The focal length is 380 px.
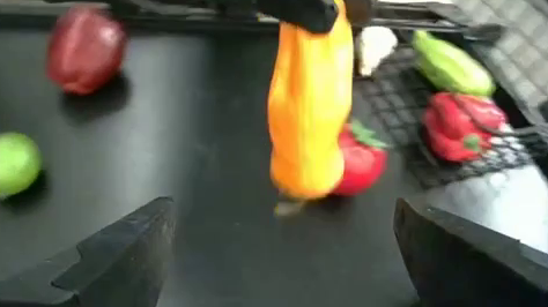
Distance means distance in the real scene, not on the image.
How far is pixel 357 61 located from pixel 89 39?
337 millimetres

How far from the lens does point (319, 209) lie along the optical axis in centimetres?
37.3

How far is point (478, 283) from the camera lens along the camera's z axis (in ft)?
0.245

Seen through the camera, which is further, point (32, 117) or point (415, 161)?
point (415, 161)

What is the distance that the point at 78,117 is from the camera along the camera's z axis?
0.381 meters

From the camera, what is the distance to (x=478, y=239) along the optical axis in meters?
0.079

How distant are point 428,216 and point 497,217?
38.2cm

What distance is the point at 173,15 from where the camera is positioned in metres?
0.481

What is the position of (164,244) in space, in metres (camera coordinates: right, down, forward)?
(-0.028, 0.023, 0.095)

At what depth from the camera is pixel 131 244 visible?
75 millimetres

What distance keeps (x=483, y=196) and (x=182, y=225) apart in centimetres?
32.8

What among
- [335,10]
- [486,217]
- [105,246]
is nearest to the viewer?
[105,246]

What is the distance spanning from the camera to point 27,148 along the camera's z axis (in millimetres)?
310

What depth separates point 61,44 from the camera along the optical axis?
0.355 metres

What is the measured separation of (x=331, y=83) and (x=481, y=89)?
14.94 inches

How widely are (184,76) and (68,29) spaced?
13.2 centimetres

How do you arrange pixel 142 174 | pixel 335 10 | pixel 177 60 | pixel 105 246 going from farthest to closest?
pixel 177 60, pixel 142 174, pixel 335 10, pixel 105 246

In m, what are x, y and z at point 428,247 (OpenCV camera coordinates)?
(0.037, 0.022, 0.091)

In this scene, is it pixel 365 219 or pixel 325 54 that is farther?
pixel 365 219

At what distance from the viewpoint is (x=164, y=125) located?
0.397 metres

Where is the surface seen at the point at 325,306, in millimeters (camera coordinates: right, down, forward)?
(43, 128, 317)

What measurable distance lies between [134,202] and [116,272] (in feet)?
0.939

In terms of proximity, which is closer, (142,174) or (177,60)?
(142,174)
